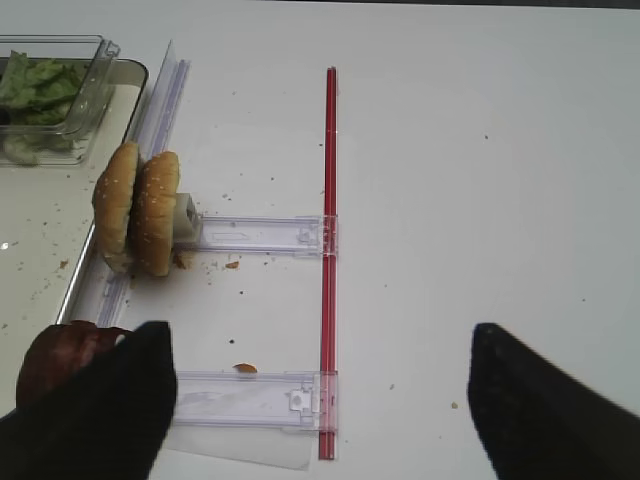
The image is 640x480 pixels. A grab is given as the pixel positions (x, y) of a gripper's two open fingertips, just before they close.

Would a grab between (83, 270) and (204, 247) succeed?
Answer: No

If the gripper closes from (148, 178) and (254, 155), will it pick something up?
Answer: No

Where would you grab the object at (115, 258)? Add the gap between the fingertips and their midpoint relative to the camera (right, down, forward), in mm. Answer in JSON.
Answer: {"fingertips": [[79, 213], [197, 195]], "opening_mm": 79, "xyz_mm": [-128, -15, 344]}

